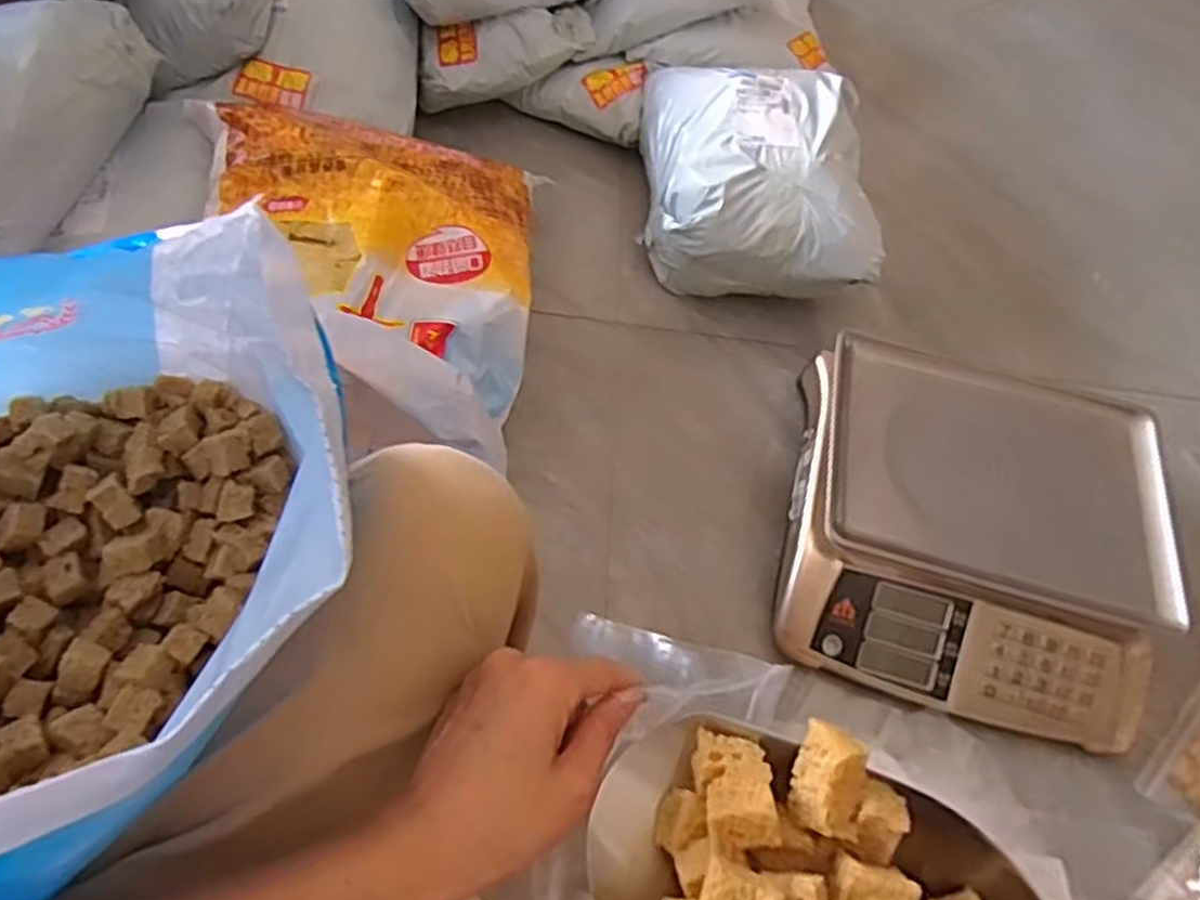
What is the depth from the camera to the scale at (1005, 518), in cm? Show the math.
Edges: (788, 504), (1188, 609)
True size parallel to the image plane ≈ 41.6 cm
Size in the image = √((1188 - 788)² + (609 - 504)²) = 414 px
Focal length ≈ 810 px
Depth = focal length × true size / size in the image = 810 × 41.6 / 414 = 81.4 cm
